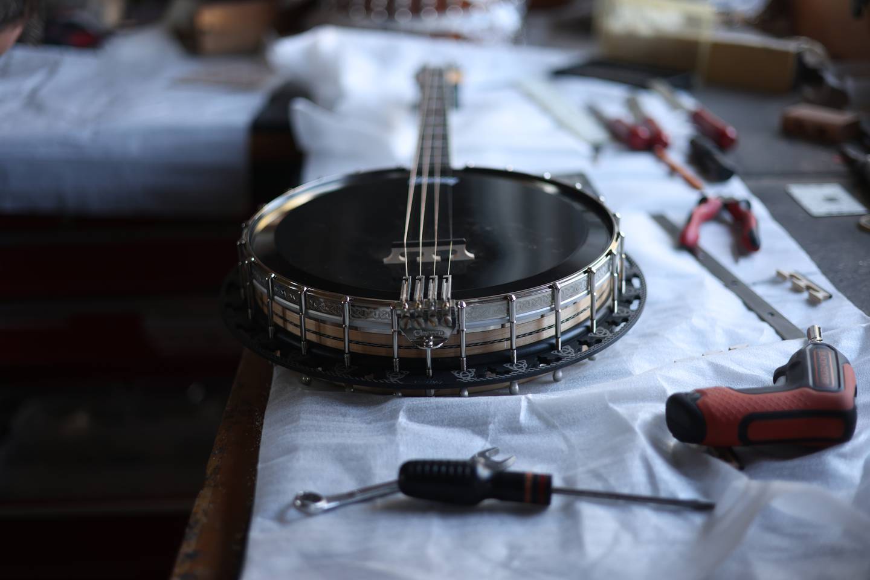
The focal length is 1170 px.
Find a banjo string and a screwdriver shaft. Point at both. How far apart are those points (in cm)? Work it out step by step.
Banjo string: at (416, 165), depth ~ 101.7 cm
Screwdriver shaft: at (638, 499), depth ~ 69.7 cm
Gap across the image ~ 27.0 cm
Depth gap = 101.7 - 69.7 = 32.0 cm
Total distance = sqrt(gap across the image**2 + depth gap**2) = sqrt(27.0**2 + 32.0**2) = 41.9 cm
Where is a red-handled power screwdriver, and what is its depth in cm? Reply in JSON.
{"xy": [774, 407], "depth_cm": 71.2}
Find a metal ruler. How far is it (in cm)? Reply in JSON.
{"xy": [737, 287], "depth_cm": 96.2}
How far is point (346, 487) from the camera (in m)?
0.722
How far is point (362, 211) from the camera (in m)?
0.939
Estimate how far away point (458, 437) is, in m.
0.762
